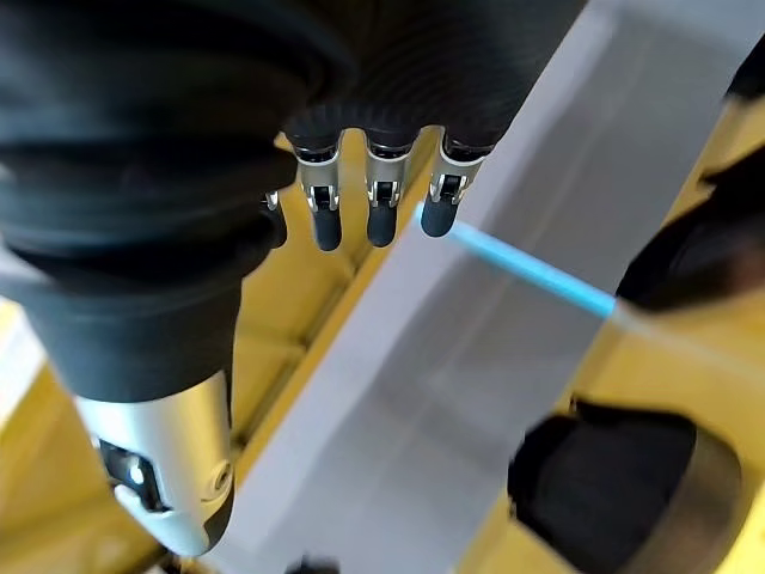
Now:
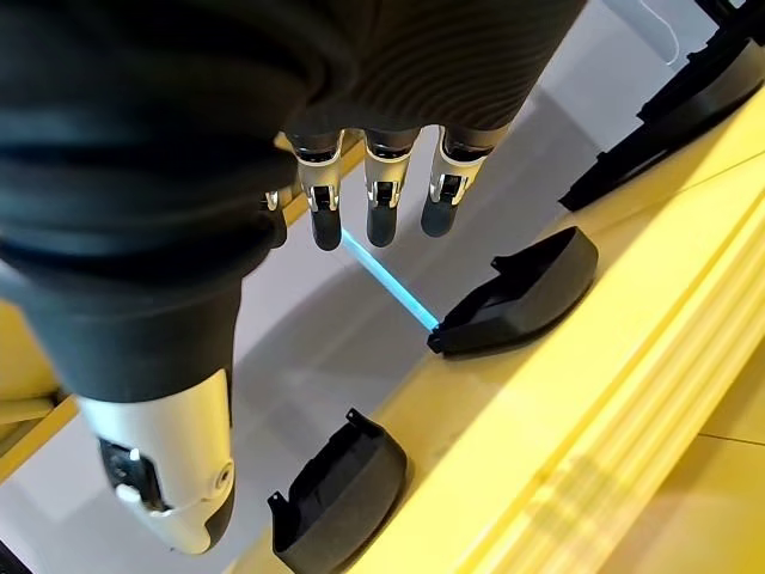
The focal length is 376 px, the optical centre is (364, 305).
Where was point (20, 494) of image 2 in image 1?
hidden
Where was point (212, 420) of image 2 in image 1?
on the gripper
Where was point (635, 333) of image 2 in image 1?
out of view
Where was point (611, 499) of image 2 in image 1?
out of view
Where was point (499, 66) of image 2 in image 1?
on the gripper
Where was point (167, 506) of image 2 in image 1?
on the gripper
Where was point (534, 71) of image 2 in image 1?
on the gripper
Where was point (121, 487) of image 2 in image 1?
on the gripper
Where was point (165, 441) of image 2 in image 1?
on the gripper
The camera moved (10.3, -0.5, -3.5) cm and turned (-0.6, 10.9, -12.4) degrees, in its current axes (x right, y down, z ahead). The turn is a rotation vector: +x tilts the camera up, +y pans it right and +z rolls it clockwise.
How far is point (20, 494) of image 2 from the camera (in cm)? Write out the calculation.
In image 1: hidden, so can't triangulate
Depth by eye ≈ 64.3 cm
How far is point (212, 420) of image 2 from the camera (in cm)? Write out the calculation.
In image 1: it moves with the camera, so can't triangulate
Depth by eye ≈ 7.0 cm
